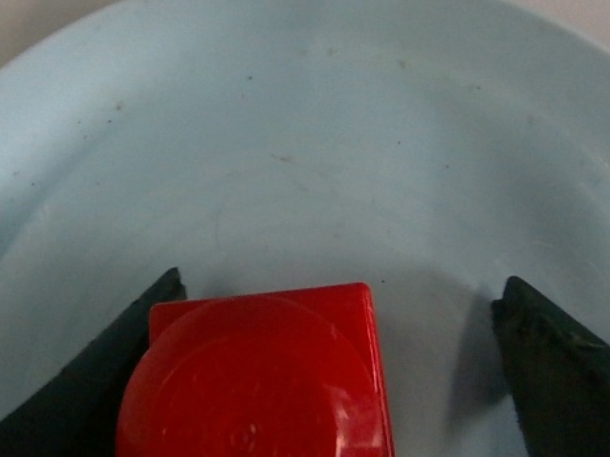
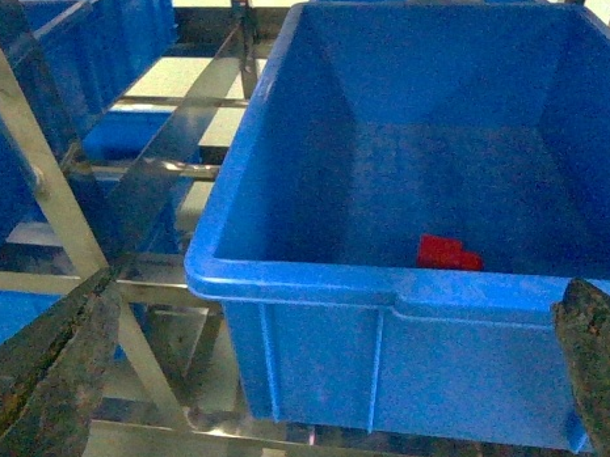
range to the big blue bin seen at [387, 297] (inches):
10.5
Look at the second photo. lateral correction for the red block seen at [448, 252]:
right
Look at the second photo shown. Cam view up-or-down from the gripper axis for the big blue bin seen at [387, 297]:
down
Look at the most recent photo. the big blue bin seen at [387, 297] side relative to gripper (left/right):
right
